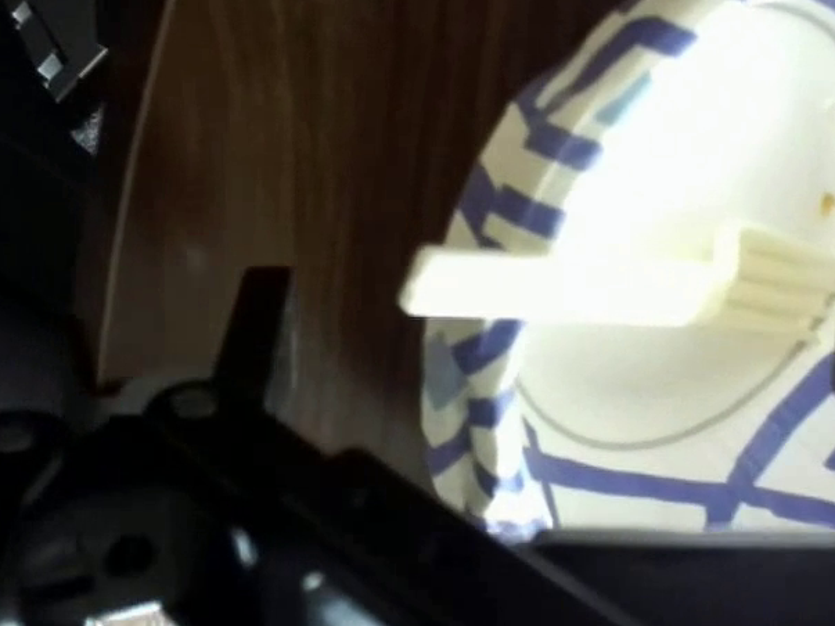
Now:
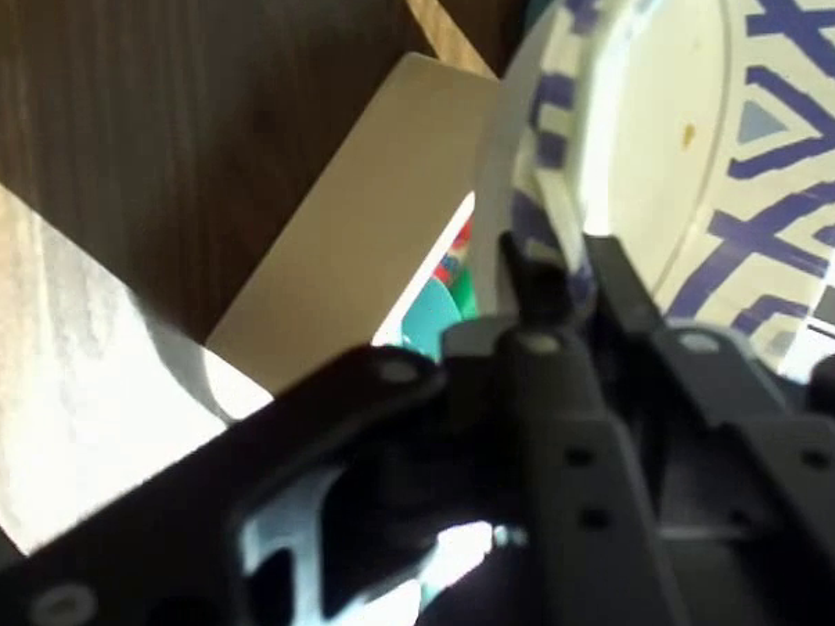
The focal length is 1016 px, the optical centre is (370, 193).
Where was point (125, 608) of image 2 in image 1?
on the gripper
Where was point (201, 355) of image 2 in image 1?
out of view
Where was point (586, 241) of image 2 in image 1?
moved
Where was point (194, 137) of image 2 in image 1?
hidden
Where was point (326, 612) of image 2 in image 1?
moved
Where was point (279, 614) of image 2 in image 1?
on the gripper
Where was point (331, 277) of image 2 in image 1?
out of view
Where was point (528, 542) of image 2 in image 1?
on the gripper
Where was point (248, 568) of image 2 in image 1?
on the gripper
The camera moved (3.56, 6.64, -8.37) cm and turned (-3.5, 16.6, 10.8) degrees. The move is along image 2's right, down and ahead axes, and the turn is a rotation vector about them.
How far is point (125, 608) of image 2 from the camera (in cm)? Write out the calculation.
Match in image 1: it moves with the camera, so can't triangulate
Depth ≈ 8.4 cm
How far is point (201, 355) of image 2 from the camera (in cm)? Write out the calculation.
Match in image 1: out of view, so can't triangulate
Depth ≈ 35.5 cm
